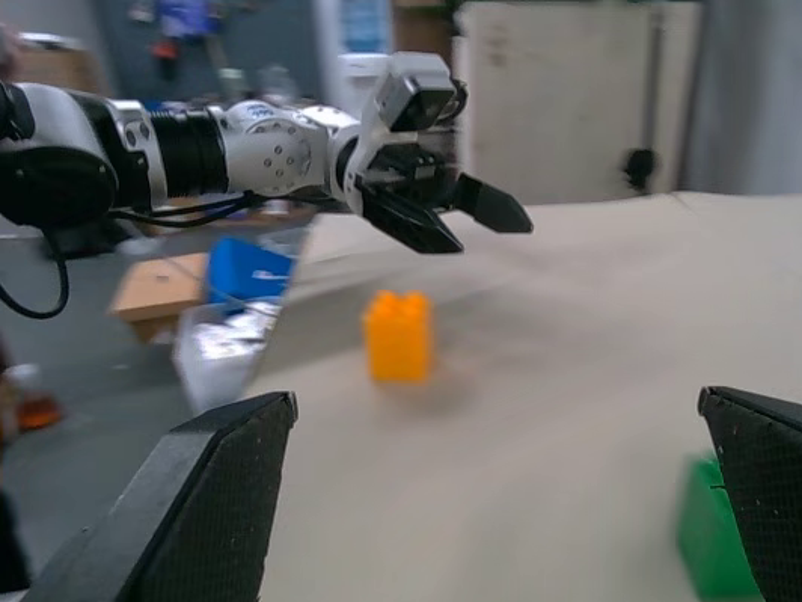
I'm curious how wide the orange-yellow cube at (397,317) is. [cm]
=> about 3.5 cm
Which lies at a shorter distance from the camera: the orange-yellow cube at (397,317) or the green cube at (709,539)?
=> the green cube
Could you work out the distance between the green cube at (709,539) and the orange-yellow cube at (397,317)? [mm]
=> about 186 mm
